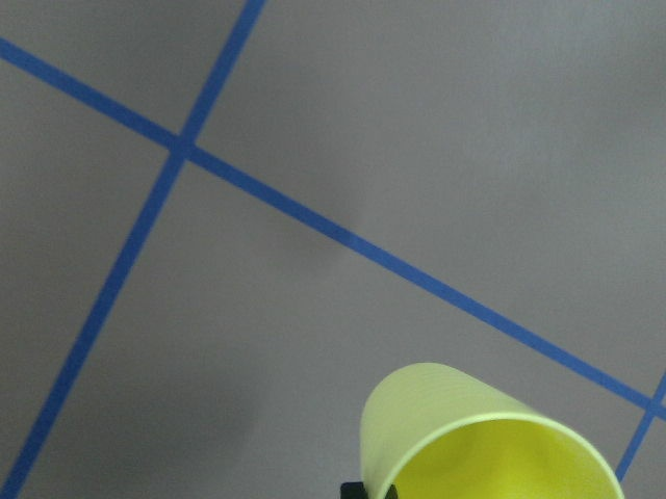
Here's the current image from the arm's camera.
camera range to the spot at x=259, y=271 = 0.303 meters
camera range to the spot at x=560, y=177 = 0.339 meters
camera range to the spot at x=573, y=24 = 0.329 meters
